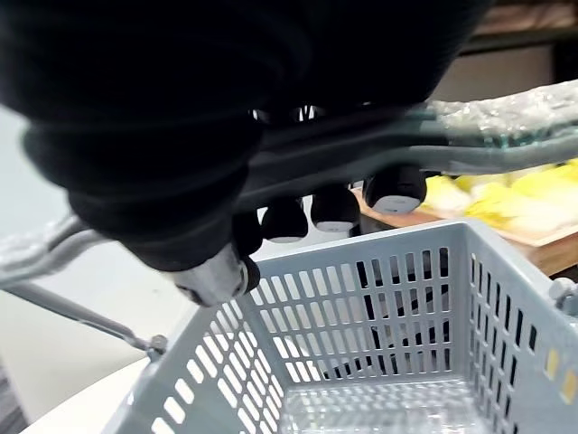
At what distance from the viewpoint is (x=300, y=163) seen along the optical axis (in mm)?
84

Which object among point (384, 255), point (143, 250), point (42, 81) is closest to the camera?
point (42, 81)

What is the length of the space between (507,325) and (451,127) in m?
0.179

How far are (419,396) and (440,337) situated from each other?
0.069m

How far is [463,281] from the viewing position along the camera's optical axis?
0.261 m

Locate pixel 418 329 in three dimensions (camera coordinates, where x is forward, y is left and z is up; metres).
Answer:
(0.331, -0.163, -0.123)

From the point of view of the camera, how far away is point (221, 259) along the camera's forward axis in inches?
3.16

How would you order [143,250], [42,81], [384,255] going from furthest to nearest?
[384,255] > [143,250] > [42,81]

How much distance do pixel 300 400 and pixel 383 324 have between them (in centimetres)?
13.8

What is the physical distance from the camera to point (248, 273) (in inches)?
4.11

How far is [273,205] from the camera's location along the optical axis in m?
0.102

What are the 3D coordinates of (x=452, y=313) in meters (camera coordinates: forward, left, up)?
(0.278, -0.171, -0.087)

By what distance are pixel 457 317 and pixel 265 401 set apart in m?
0.221

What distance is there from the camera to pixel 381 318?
30.1 centimetres

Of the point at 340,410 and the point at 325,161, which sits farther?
the point at 340,410

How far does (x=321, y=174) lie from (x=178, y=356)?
0.187m

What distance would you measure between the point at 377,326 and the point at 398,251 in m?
0.095

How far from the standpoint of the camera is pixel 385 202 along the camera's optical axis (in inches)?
3.55

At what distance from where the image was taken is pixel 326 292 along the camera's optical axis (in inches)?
12.91

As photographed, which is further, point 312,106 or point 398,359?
point 398,359

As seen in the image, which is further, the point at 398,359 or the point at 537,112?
the point at 398,359

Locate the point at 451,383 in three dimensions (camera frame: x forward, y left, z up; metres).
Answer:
(0.297, -0.182, -0.170)

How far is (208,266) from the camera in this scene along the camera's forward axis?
0.078 m
